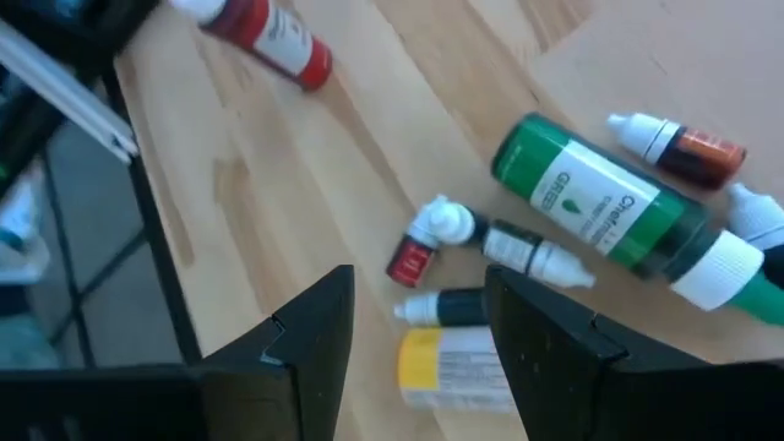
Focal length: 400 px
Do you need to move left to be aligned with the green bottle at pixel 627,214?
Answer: no
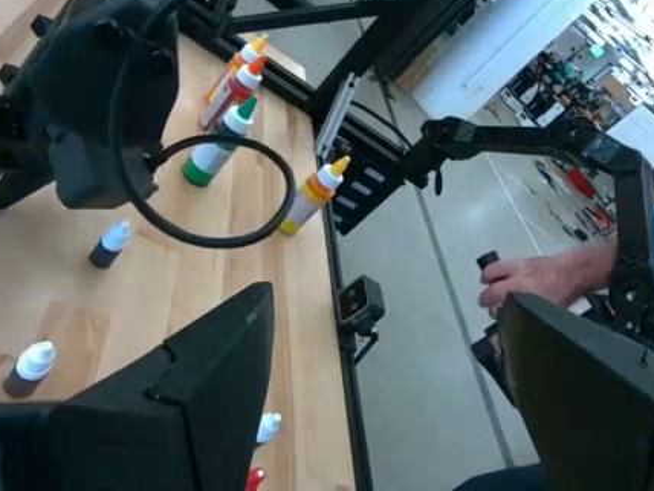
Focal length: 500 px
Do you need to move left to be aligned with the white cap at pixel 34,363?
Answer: yes
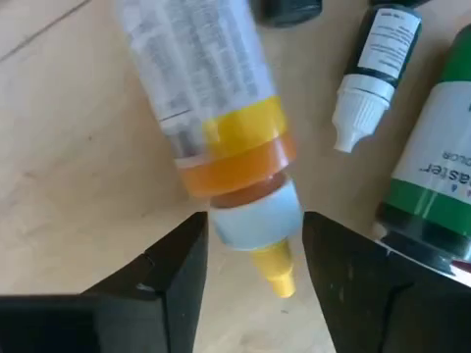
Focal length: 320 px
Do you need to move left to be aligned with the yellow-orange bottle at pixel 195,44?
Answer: yes
